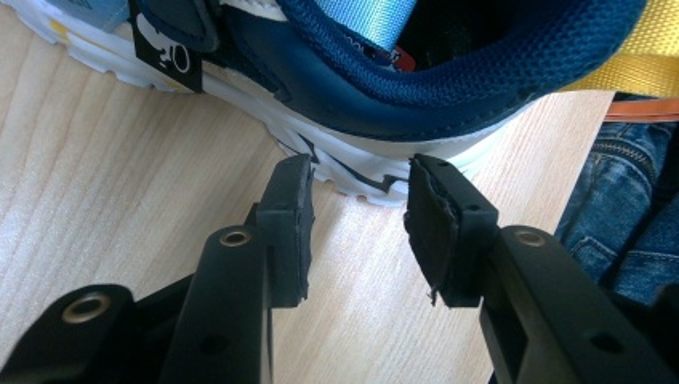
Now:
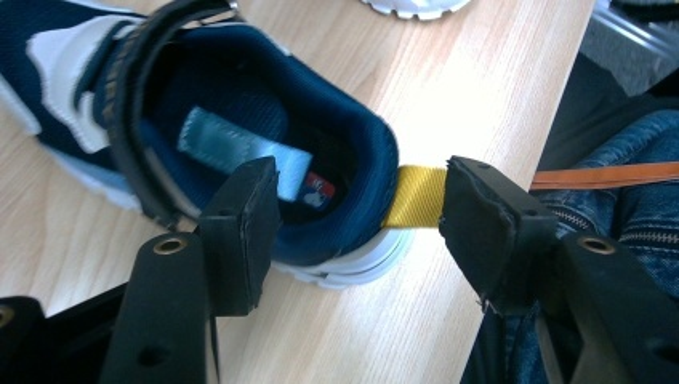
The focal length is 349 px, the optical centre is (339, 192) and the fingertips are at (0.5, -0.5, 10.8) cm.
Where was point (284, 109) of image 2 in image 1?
out of view
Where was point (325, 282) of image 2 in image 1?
[376, 198]
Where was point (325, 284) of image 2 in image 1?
[375, 201]
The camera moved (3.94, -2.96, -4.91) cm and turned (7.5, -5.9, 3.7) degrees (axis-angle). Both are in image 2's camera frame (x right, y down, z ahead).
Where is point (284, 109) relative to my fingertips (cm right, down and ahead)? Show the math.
Same point in image 1: out of view, so can't triangulate
Estimated depth ~ 14.3 cm
Right of the camera = (x - centre x) * depth / focal length = (284 - 339) * 14.3 / 349 = -2.3 cm
Down from the camera = (y - centre y) * depth / focal length = (109 - 192) * 14.3 / 349 = -3.4 cm
Offset = (right, down, depth) - fingertips = (-2.3, -3.4, 14.3) - (0.5, -0.5, 10.8) = (-2.8, -2.9, 3.5) cm
Between the fingers? no
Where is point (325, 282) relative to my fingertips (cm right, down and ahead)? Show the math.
Same point in image 1: (376, 198)
Lens distortion: small
Corrected for the turn = (376, 198) rotated by (-7.5, 5.9, -3.7) degrees = (415, 241)
Disparity in x = 415 - 325 = 90 px
Pixels from centre = 415 - 339 = 76 px
Depth = (focal length * move right - pixels from centre * move ahead) / disparity = (349 * 3.94 - 76 * (-4.91)) / 90 = (1375.06 - (-373.16)) / 90 = 1748.22 / 90 = 19.4 cm
Right of the camera = (x - centre x) * depth / focal length = (325 - 339) * 19.4 / 349 = -0.8 cm
Down from the camera = (y - centre y) * depth / focal length = (282 - 192) * 19.4 / 349 = 5.0 cm
Offset = (right, down, depth) - fingertips = (-0.8, 5.0, 19.4) - (0.5, -0.5, 10.8) = (-1.3, 5.5, 8.6) cm
Between the fingers? no
